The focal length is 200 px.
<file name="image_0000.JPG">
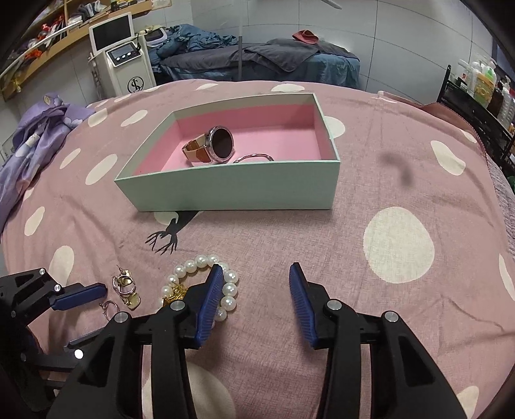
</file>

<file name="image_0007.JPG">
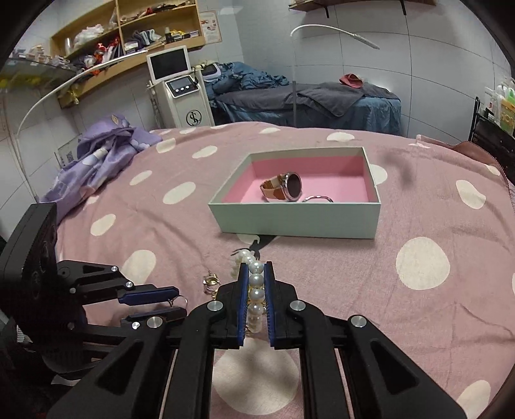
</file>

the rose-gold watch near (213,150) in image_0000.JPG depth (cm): 19.6
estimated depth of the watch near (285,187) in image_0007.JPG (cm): 26.5
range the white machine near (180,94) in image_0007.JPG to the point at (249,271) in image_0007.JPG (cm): 155.4
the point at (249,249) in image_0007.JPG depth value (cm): 23.1
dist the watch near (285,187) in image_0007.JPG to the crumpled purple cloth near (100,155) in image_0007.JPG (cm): 58.7
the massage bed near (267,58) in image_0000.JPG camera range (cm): 62.4
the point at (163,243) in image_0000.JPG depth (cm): 15.8
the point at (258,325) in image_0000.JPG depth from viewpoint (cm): 10.8
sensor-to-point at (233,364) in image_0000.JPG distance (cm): 9.2
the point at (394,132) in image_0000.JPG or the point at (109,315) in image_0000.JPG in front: point at (109,315) in image_0000.JPG
